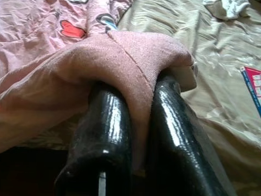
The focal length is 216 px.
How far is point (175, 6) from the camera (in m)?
0.70
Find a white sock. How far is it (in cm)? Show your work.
Pixel: (226, 6)
Opposite edges: (203, 3), (246, 10)
Size in pixels = √((246 − 203)² + (10 − 3)²) = 44 px
Real size ≈ 16.1 cm
Distance = focal length × real size ÷ size in pixels = 216 × 16.1 ÷ 44 = 79.0 cm
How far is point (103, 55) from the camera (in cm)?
7.2
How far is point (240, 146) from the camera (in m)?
0.44
